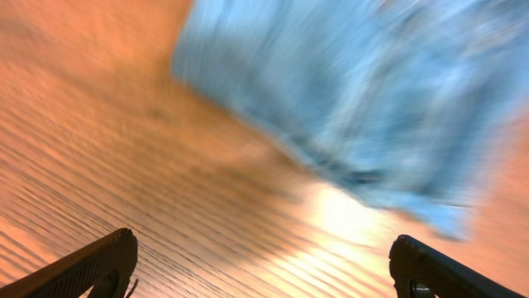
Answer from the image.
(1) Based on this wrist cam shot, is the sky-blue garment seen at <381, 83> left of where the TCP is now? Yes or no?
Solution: no
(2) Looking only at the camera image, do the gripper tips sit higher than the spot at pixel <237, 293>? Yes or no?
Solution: yes
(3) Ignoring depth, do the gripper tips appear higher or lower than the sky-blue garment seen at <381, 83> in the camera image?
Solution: lower
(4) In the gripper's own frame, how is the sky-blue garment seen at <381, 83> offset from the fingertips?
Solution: 10.0 cm to the right, 2.2 cm up, 16.2 cm forward
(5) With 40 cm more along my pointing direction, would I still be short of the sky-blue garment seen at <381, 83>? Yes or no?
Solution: no
